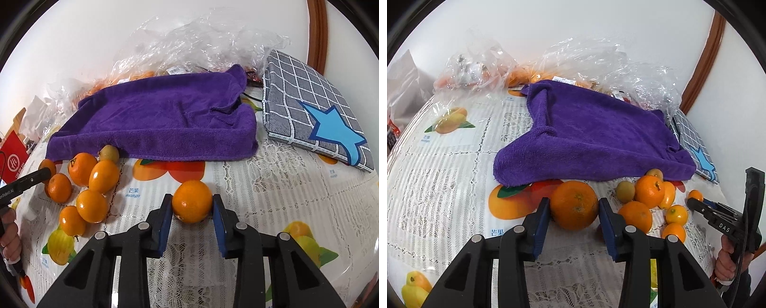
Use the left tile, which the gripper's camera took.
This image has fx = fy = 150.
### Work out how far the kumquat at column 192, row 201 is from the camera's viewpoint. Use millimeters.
Approximately 102 mm.

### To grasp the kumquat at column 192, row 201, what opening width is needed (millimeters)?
Approximately 31 mm.

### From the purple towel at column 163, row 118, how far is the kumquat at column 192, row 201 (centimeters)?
Approximately 15.5 cm.

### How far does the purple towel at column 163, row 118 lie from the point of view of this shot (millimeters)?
Approximately 217 mm.

